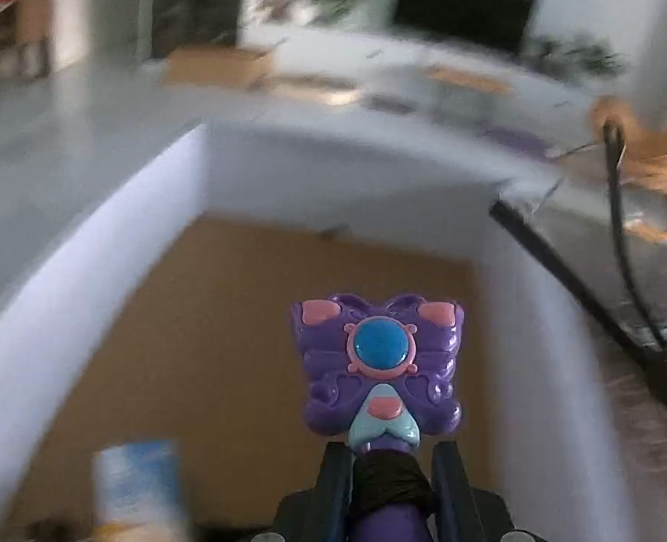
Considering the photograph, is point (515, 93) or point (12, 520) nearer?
point (12, 520)

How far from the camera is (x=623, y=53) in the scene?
7.720ft

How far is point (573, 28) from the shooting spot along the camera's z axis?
238.3 cm

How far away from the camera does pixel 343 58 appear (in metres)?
2.76

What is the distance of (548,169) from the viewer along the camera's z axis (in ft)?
7.45

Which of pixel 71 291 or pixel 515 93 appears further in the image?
pixel 515 93

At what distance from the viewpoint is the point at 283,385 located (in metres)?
0.31

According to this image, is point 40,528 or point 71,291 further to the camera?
point 71,291

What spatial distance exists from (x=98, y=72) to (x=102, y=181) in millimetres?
2004

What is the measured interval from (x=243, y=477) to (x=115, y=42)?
4.06m

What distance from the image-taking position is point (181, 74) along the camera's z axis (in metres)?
2.66

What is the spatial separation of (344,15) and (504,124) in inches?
50.37

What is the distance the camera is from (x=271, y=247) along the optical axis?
0.44 m

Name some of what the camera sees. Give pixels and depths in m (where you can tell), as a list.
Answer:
- purple butterfly toy (383, 419): 0.116 m
- blurred blue-and-white packet (138, 479)

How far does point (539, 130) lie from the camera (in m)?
2.63

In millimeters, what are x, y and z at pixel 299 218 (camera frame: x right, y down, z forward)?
(-35, -53, 462)

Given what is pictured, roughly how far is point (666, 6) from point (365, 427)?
346.7 centimetres

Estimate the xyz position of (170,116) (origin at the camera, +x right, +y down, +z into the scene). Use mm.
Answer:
(-916, -880, 2347)
